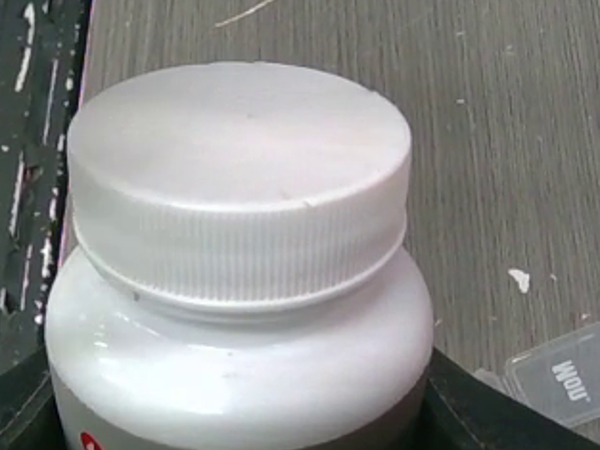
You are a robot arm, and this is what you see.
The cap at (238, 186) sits 78 millimeters from the camera.
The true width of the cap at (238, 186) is 37 millimeters.
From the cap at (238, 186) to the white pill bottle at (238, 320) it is 15 millimeters.
